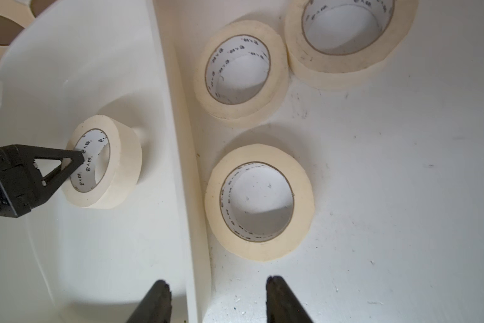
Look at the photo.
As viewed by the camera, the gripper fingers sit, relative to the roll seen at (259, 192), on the left.
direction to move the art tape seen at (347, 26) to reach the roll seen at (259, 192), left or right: left
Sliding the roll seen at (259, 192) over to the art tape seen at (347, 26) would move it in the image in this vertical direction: up.
